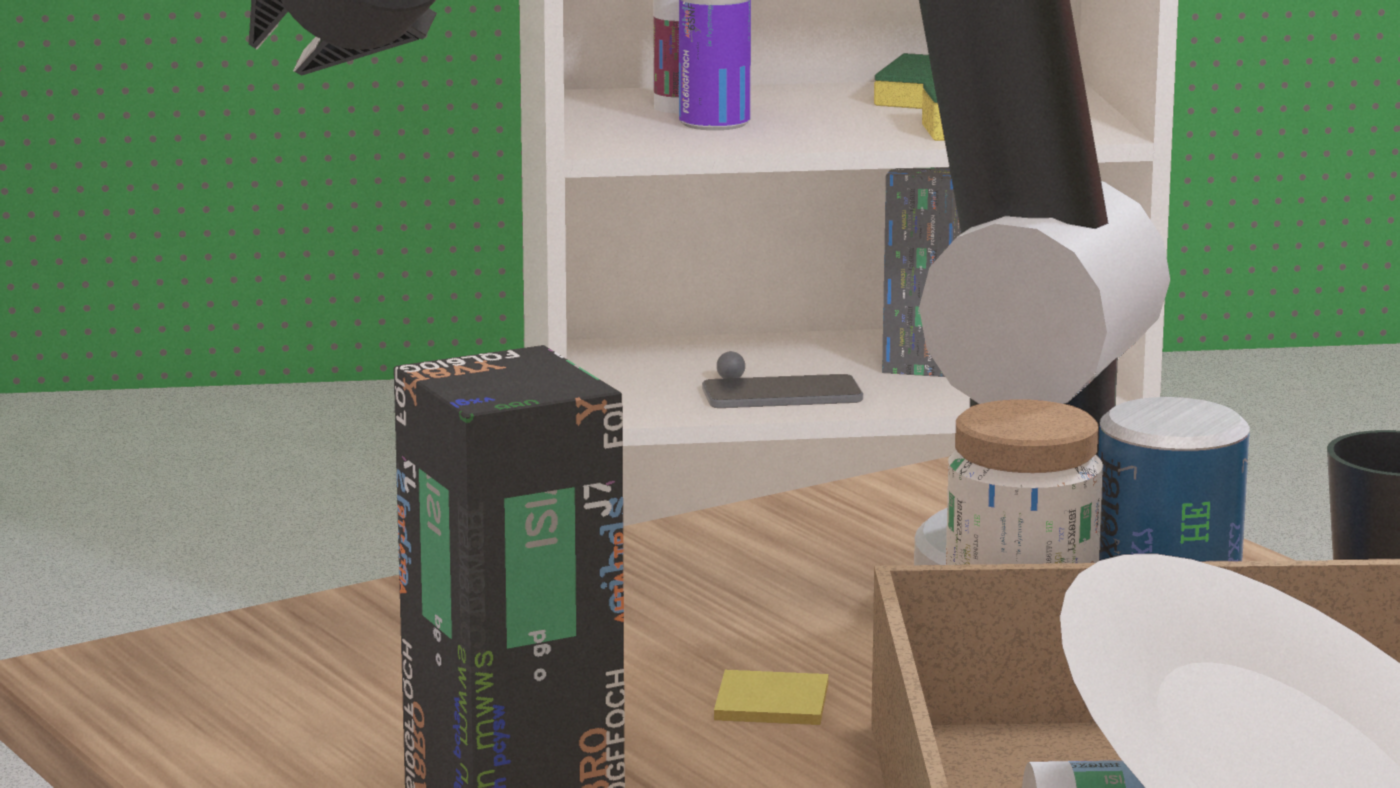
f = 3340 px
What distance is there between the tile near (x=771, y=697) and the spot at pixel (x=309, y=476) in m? Approximately 2.30 meters
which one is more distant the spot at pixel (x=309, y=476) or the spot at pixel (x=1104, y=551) The spot at pixel (x=309, y=476)
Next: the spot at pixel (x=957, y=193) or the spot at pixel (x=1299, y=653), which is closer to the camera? The spot at pixel (x=1299, y=653)
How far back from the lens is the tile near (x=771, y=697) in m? Approximately 1.48 meters
